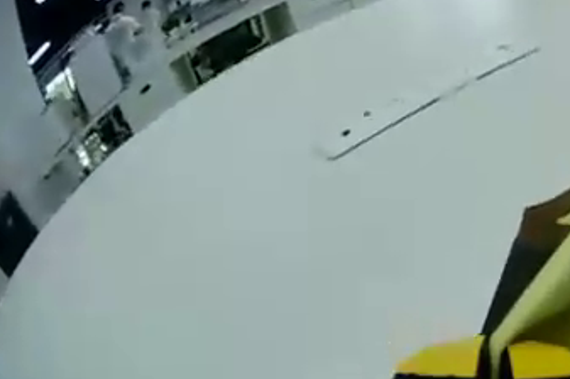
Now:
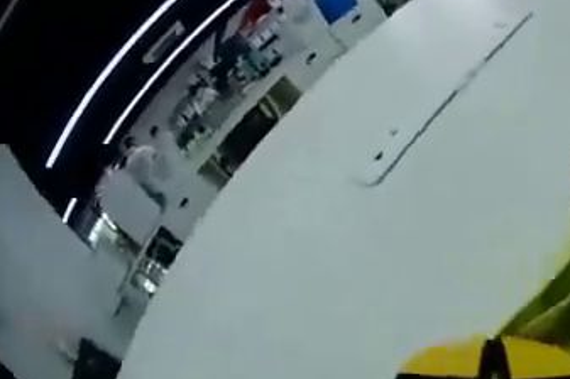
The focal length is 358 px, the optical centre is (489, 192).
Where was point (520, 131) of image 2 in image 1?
[483, 164]
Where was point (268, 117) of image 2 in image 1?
[255, 36]
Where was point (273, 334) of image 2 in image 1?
[194, 267]
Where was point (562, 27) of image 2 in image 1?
[560, 76]
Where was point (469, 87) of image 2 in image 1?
[452, 99]
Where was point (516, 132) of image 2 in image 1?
[480, 165]
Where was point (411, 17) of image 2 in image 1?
[424, 0]
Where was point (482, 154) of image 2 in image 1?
[442, 173]
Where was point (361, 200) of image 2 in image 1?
[315, 169]
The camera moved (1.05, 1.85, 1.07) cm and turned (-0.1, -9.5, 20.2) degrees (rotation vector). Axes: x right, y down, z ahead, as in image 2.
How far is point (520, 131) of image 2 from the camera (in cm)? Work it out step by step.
Same point in image 1: (483, 164)
Lens distortion: small
Without the rotation = (483, 164) rotated by (0.1, 9.5, -20.2) degrees = (532, 157)
Disparity in y = 157 − 131 = 26 px
Pixels from centre = 157 − 192 = -35 px
Depth = (focal length × move down − pixels from centre × move ahead) ÷ disparity = (358 × 1.85 − (-35) × 1.07) ÷ 26 = (662.3 − (-37.45)) ÷ 26 = 699.75 ÷ 26 = 26.9 cm
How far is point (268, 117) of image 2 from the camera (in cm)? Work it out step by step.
Same point in image 1: (255, 36)
Lens distortion: too large to triangulate
Estimated depth ≈ 267.5 cm
